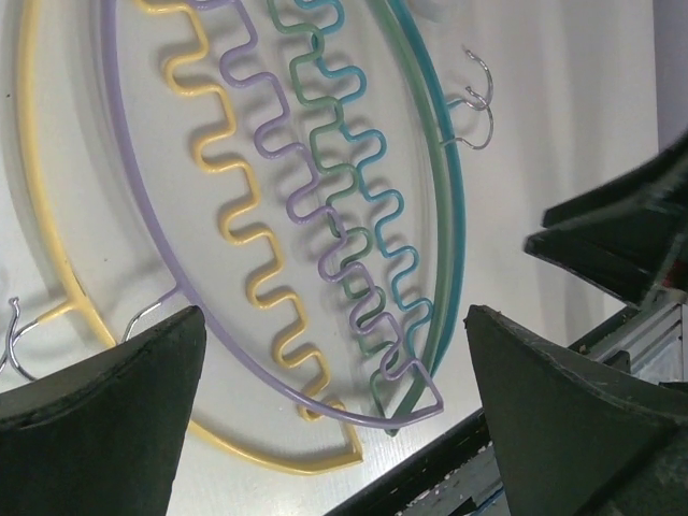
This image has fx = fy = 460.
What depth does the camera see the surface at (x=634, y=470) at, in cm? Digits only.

6.6

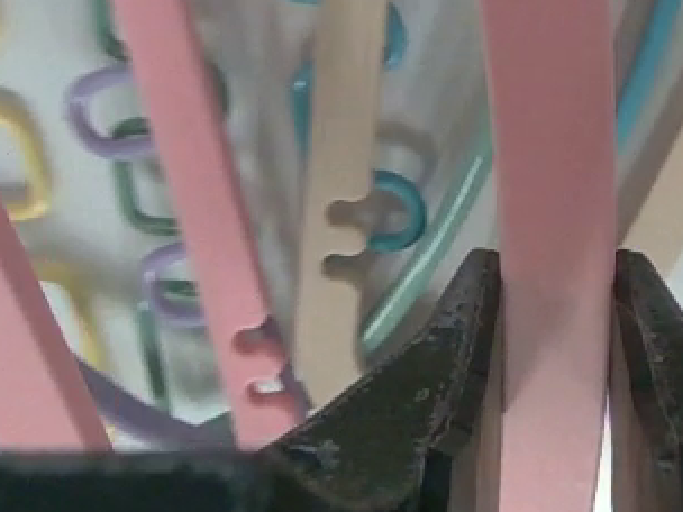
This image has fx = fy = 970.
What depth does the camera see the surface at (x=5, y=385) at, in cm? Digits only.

17.1

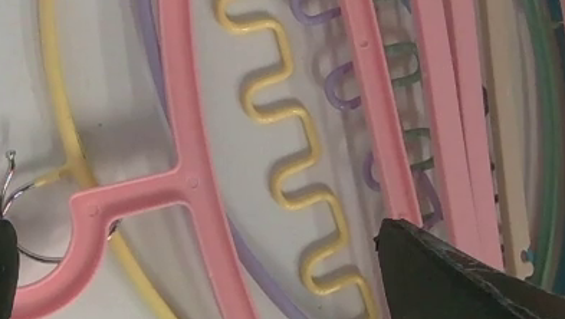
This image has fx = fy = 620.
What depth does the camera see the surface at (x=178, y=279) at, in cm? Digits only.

29.7

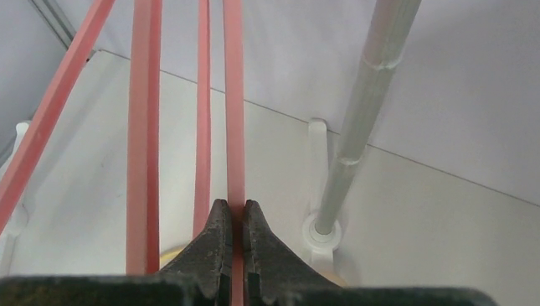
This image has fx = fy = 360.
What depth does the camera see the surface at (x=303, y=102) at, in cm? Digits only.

59.0

